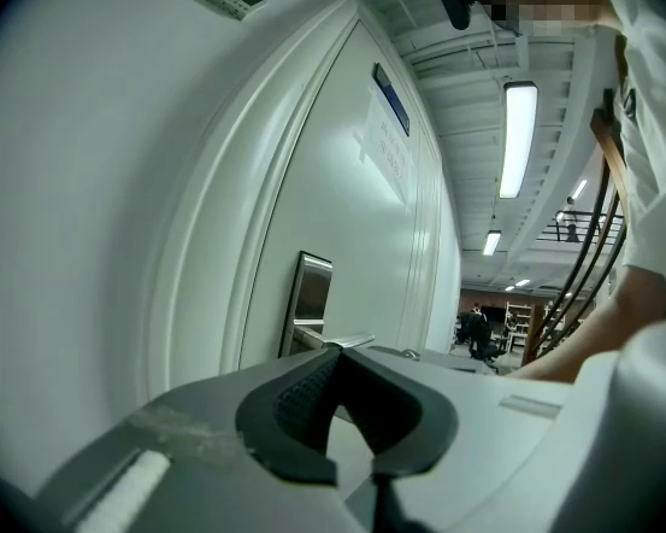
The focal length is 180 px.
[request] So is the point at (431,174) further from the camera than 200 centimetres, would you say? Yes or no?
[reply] No
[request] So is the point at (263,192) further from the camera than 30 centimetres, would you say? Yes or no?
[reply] No
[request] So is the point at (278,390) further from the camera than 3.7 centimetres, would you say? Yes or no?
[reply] Yes
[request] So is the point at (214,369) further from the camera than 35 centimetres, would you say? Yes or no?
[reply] No
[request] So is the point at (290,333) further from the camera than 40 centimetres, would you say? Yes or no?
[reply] No
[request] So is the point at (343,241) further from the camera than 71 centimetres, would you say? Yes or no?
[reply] No
